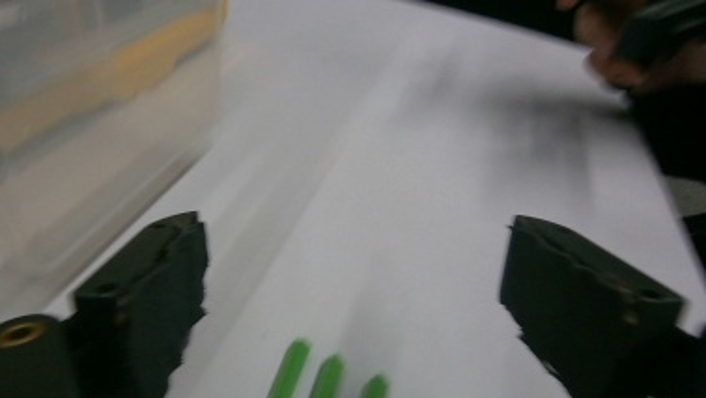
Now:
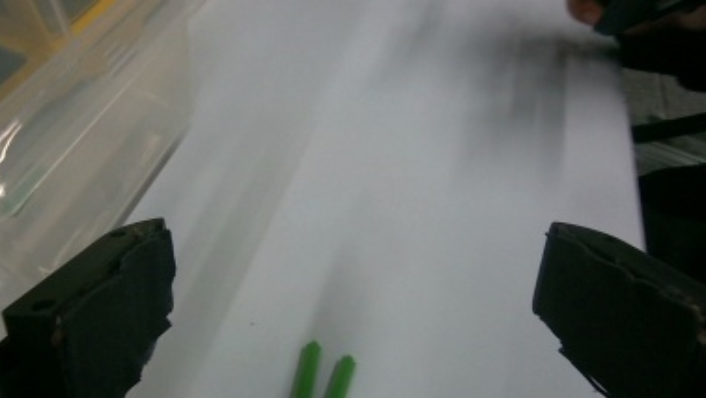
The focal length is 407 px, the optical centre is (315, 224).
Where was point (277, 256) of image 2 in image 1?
[294, 268]
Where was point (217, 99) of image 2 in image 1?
[241, 129]
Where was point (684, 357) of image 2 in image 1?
on the gripper
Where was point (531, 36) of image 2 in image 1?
[543, 97]
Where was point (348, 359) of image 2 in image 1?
[377, 381]
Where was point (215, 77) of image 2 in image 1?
[240, 112]
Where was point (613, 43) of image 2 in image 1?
[622, 106]
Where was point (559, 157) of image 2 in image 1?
[588, 195]
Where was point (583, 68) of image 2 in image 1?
[598, 123]
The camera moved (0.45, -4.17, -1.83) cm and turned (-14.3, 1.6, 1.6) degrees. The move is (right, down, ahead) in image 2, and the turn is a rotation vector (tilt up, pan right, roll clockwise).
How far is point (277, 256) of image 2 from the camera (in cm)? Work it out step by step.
Same point in image 1: (294, 268)
Lens distortion: small
With the camera's turn undone = (294, 268) rotated by (14.3, -1.6, -1.6) degrees = (282, 167)
Parallax in y = 167 - 256 = -89 px
Pixels from centre = 167 - 224 = -57 px
Depth = (focal length * move down - pixels from centre * move ahead) / parallax = (407 * (-4.17) - (-57) * (-1.83)) / (-89) = (-1697.19 - 104.31) / (-89) = -1801.5 / (-89) = 20.2 cm
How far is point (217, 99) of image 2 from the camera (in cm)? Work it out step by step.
Same point in image 1: (241, 129)
Lens distortion: small
With the camera's turn undone = (241, 129) rotated by (14.3, -1.6, -1.6) degrees = (217, 14)
Parallax in y = 14 - 99 = -85 px
Pixels from centre = 14 - 224 = -210 px
Depth = (focal length * move down - pixels from centre * move ahead) / parallax = (407 * (-4.17) - (-210) * (-1.83)) / (-85) = (-1697.19 - 384.3) / (-85) = -2081.49 / (-85) = 24.5 cm
